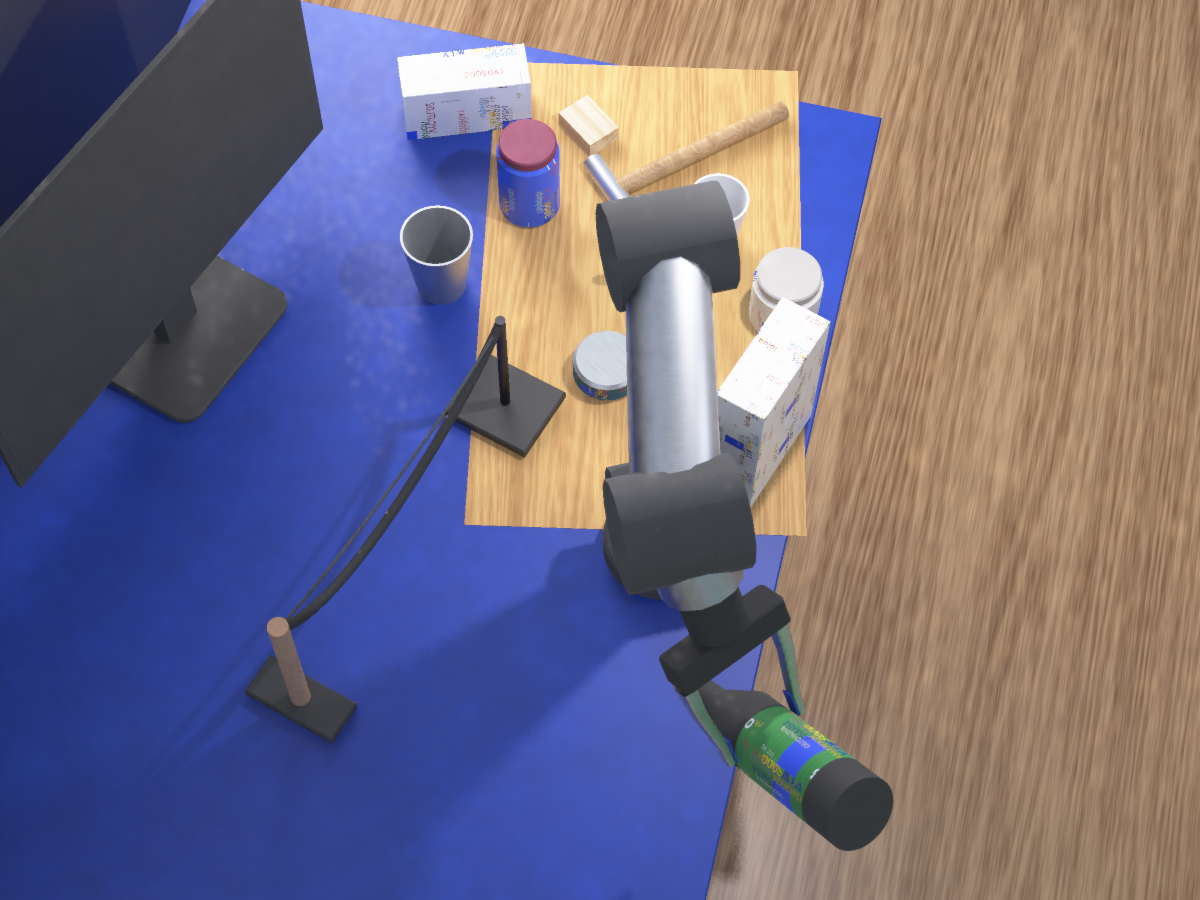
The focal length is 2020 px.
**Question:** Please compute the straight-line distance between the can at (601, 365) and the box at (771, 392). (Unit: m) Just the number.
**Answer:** 0.30

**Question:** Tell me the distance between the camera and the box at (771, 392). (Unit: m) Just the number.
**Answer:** 2.24

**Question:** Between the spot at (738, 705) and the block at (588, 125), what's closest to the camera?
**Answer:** spot at (738, 705)

